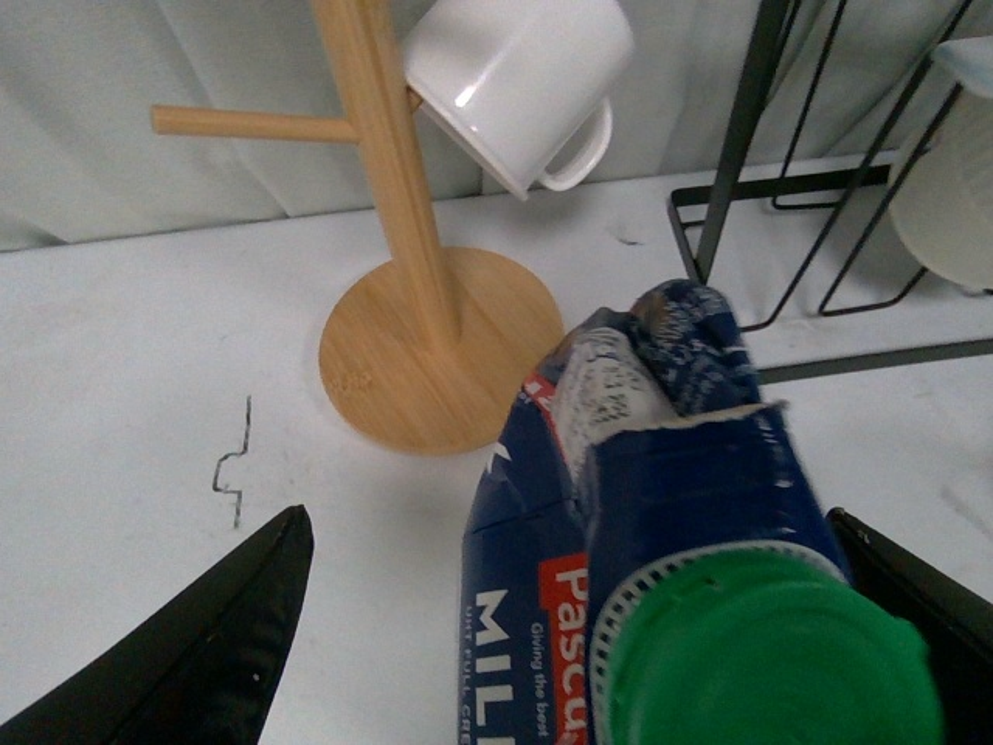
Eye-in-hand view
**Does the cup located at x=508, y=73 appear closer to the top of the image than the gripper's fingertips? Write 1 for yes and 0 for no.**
1.

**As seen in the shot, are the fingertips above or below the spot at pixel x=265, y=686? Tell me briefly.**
The fingertips appear above the spot at pixel x=265, y=686 in the shot.

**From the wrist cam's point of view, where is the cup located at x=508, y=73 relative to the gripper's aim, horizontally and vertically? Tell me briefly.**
Shift it 0.5 cm to the left and 5.6 cm up.

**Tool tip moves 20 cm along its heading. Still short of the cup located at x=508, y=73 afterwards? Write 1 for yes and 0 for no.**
0

